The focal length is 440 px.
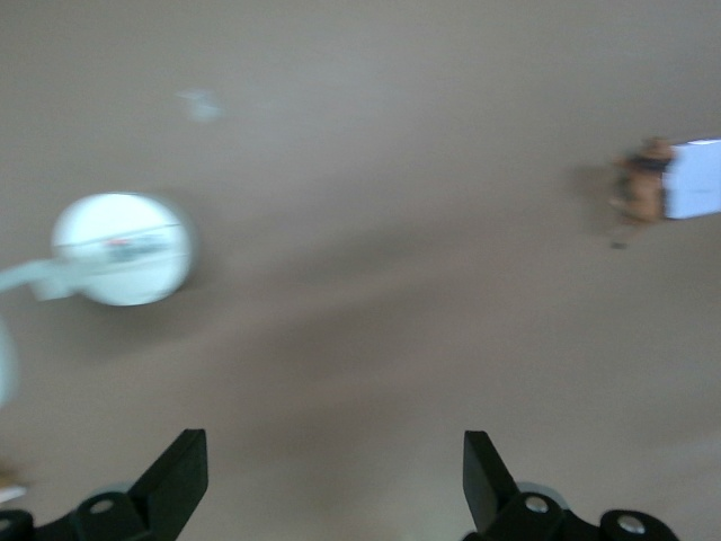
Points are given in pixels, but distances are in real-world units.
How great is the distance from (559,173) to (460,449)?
37.2cm

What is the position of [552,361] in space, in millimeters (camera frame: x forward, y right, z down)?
(562, 244, 111)

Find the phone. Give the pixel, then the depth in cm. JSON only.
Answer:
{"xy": [694, 178], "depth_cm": 50.7}

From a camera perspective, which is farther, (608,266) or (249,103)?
(608,266)

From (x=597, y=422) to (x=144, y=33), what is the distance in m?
0.714

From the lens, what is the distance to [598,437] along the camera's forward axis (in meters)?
0.598

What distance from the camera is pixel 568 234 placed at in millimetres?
523

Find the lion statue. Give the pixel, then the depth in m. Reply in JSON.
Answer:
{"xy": [642, 182], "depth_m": 0.498}

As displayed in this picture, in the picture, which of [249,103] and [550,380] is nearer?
[249,103]

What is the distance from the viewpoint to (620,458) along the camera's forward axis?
1.999 feet

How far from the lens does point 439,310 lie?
0.531 metres

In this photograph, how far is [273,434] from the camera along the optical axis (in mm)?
551

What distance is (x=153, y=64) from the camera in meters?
0.439

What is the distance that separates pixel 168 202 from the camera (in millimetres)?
472

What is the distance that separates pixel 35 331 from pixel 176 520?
0.486m

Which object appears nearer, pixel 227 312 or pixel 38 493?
pixel 227 312

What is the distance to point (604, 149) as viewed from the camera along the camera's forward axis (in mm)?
502

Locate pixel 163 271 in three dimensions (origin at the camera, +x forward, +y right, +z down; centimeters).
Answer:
(46.1, -21.2, -0.5)

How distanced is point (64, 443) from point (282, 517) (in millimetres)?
287
